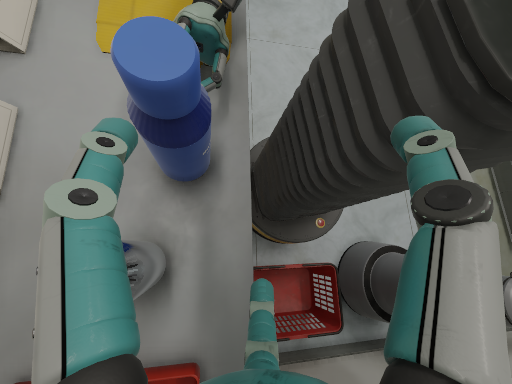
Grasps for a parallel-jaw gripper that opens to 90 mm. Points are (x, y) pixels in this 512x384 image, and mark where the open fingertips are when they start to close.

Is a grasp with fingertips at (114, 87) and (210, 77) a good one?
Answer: Yes

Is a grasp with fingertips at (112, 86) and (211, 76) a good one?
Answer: Yes

